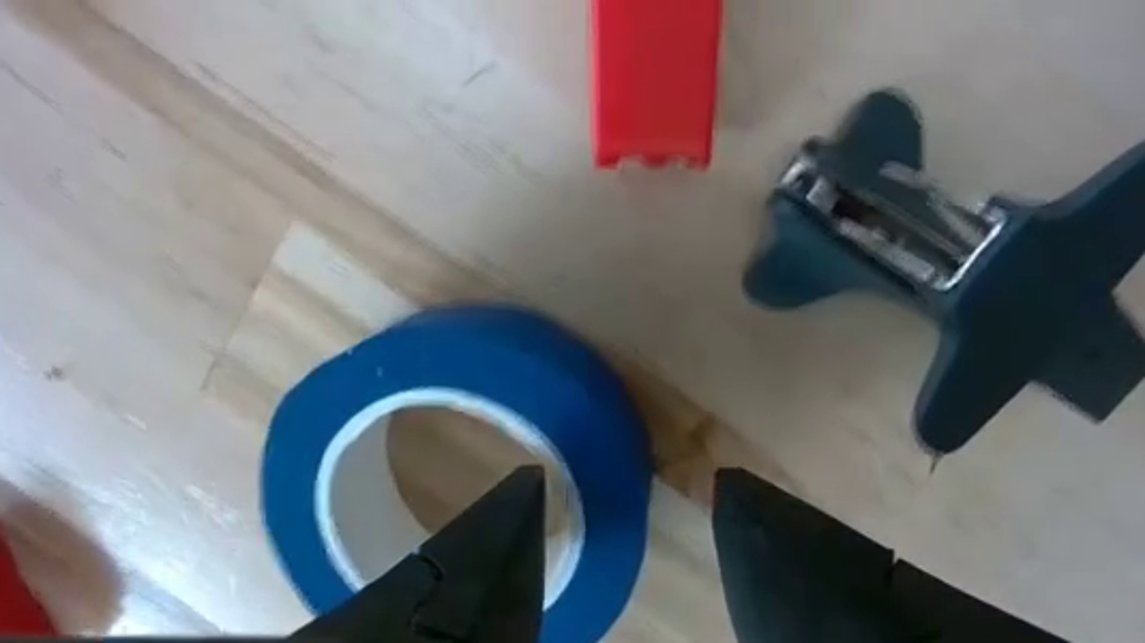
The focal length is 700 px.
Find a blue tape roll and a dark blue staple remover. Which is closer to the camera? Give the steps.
Blue tape roll: at (483, 354), depth ≈ 9.6 cm
Dark blue staple remover: at (1010, 266), depth ≈ 6.0 cm
Comparison: 6.0 < 9.6
Closer: dark blue staple remover
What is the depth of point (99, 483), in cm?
13.7
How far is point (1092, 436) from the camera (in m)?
0.11
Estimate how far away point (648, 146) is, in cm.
9.2
